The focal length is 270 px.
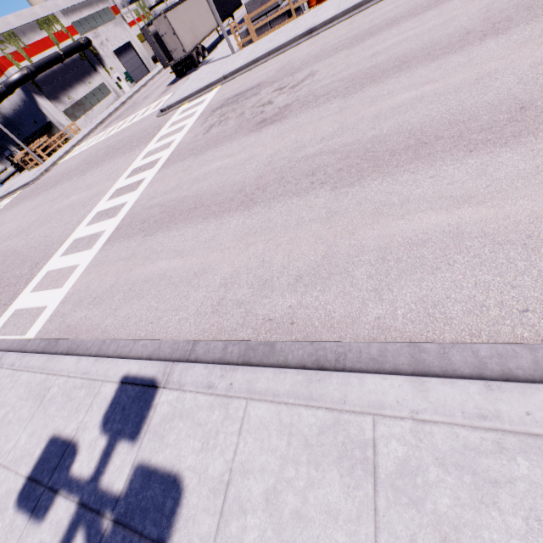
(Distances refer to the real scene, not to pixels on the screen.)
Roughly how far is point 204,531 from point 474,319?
10.1 ft

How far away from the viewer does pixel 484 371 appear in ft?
7.51

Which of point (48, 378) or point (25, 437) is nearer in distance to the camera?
point (25, 437)

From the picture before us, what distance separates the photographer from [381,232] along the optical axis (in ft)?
12.3

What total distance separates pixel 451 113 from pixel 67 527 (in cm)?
775

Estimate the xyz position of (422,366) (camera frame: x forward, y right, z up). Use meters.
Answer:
(2.50, 1.39, -0.88)

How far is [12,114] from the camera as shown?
32.9 m

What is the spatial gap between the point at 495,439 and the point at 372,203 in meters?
3.20

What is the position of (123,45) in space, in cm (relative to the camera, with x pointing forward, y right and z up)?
(4172, -2275, 3474)

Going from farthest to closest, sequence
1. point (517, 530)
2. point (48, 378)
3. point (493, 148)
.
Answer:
1. point (48, 378)
2. point (493, 148)
3. point (517, 530)

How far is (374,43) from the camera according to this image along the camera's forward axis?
27.4ft

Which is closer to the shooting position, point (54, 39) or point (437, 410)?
point (437, 410)

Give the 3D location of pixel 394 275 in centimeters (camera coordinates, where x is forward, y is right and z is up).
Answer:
(327, 149, -5)

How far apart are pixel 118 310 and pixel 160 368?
99.7 inches

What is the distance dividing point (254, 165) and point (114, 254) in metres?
4.39

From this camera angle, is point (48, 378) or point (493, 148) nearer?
point (493, 148)

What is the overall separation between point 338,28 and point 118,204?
37.3 feet

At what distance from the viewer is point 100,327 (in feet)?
17.7

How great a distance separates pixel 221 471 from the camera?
2.53 metres

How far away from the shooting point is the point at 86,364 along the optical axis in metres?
4.36

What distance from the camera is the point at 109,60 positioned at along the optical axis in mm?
38875

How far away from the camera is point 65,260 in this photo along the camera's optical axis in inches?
339

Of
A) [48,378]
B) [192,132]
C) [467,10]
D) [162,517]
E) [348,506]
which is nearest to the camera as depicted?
[348,506]
